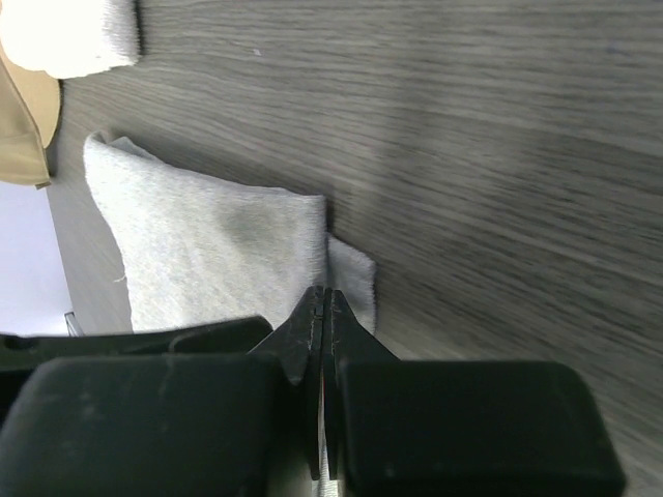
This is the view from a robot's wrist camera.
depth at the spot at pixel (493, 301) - 11.2 centimeters.
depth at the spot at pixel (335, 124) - 13.8 centimeters.
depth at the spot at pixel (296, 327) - 10.0 centimeters.
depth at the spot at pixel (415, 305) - 13.2 centimeters.
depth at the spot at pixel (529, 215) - 9.9 centimeters.
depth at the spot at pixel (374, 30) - 11.8 centimeters.
